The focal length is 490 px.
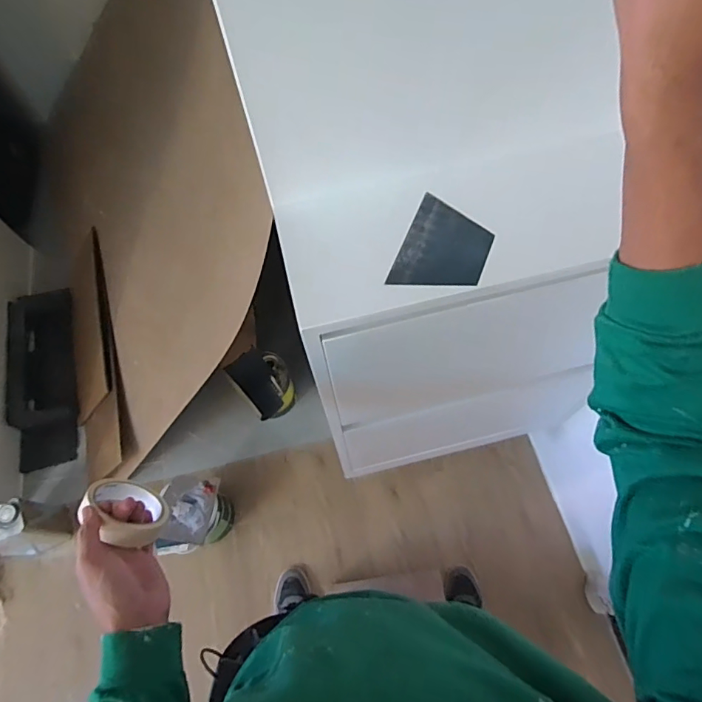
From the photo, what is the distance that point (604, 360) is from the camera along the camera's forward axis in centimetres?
33.7

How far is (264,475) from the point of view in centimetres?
155.9

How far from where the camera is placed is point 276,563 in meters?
1.457

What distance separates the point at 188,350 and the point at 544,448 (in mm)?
1092

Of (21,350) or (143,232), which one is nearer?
(143,232)

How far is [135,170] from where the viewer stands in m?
1.559

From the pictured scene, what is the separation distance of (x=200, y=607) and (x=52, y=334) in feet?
3.504

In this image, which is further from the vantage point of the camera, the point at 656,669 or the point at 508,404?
the point at 508,404

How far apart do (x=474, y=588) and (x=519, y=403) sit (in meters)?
0.543

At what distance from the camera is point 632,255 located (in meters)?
0.286

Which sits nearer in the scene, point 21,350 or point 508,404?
point 508,404

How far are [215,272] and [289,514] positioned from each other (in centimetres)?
76.9

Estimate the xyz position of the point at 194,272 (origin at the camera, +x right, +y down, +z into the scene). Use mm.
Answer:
(-425, -214, 1334)

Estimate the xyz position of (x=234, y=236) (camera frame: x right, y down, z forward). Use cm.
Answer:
(-28.4, -27.9, 119.7)

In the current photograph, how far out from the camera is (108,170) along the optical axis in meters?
1.644

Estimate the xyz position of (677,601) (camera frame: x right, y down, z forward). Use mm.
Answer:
(176, 135, 265)

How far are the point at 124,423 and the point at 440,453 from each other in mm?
938

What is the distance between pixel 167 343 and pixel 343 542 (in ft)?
2.560

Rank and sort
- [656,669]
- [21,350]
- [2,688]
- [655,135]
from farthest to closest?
[21,350] > [2,688] > [656,669] > [655,135]

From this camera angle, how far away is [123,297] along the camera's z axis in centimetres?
159.4

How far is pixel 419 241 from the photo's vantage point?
59.0 cm

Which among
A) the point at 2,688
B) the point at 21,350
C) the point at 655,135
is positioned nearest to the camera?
the point at 655,135

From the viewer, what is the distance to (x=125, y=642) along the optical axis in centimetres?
44.2
